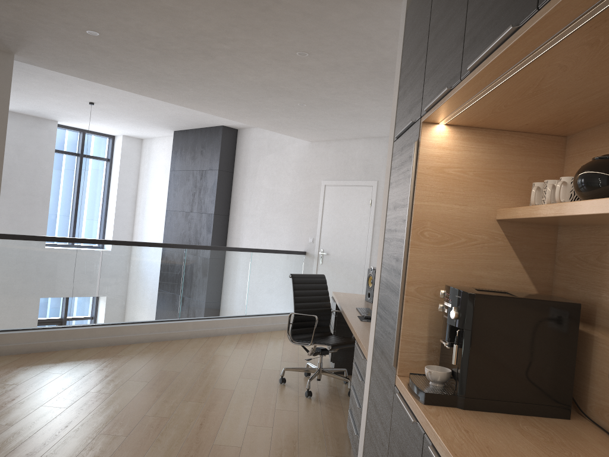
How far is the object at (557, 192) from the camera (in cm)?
189.1
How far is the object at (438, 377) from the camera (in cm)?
190.5
